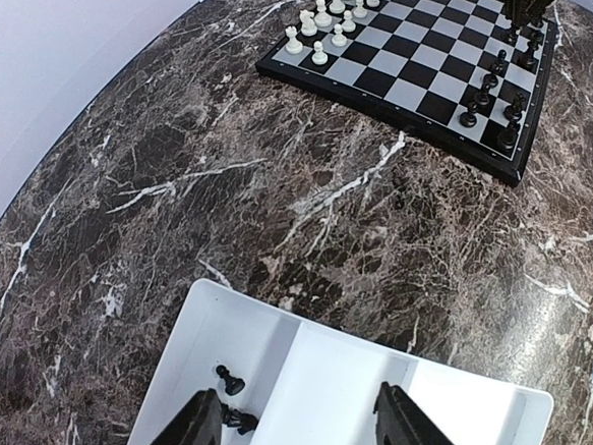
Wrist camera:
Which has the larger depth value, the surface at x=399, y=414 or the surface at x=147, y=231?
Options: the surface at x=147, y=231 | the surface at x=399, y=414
the surface at x=147, y=231
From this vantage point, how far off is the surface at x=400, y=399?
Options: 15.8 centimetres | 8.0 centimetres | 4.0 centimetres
8.0 centimetres
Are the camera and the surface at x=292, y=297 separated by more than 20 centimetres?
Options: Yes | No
Yes
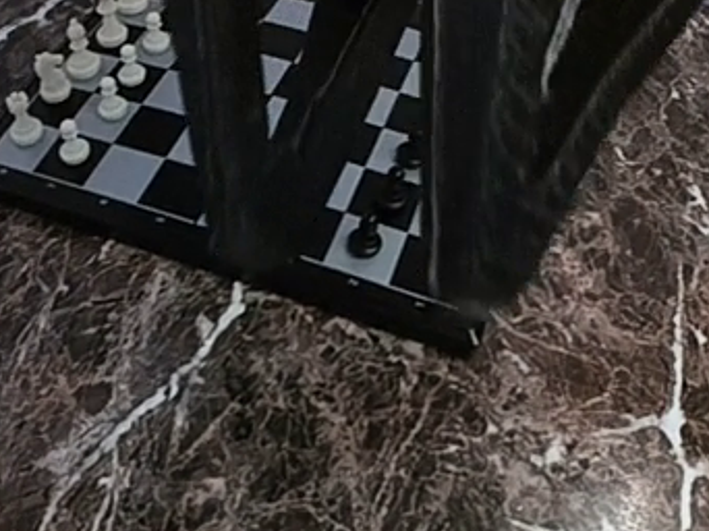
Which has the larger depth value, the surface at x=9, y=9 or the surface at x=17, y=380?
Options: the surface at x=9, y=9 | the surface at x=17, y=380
the surface at x=9, y=9
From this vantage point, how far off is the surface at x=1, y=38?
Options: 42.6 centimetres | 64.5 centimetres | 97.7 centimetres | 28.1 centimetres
42.6 centimetres
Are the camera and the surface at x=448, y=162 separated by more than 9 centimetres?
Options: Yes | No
No
